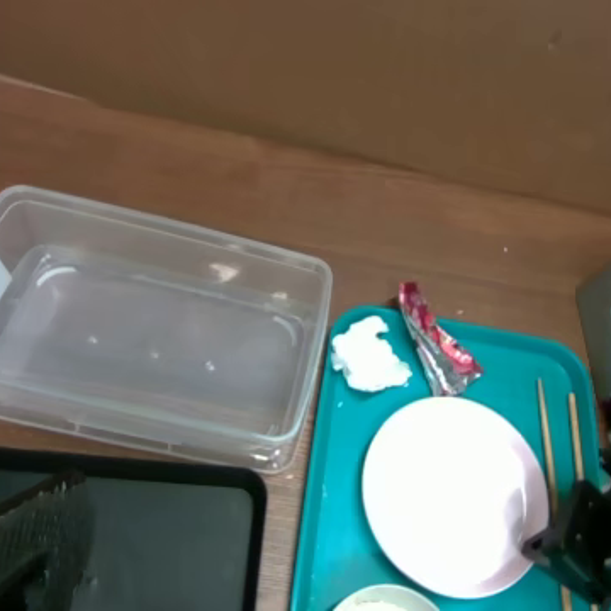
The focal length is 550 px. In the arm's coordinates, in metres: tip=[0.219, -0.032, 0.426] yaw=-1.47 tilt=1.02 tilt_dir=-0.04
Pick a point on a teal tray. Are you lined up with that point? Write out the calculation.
Teal tray: at (341, 566)
Spot straight below the gripper: (237, 609)
Offset right in the picture ~ 0.088 m
Offset up in the picture ~ 0.036 m
Picture right, in the arm's axes = (cos(yaw), sin(yaw)) = (cos(-1.47), sin(-1.47)) = (0.101, -0.995)
Picture up, in the arm's axes = (-sin(yaw), cos(yaw)) = (0.995, 0.101)
Move = offset right * picture right + offset up * picture up = 0.088 * (0.101, -0.995) + 0.036 * (0.995, 0.101) = (0.045, -0.084) m
New position = tip + move = (0.219, -0.032) + (0.045, -0.084) = (0.264, -0.116) m
Distance to move = sqrt(0.045**2 + (-0.084)**2) = 0.095 m
Lined up (within 0.02 m)? 0.095 >= 0.02, so no
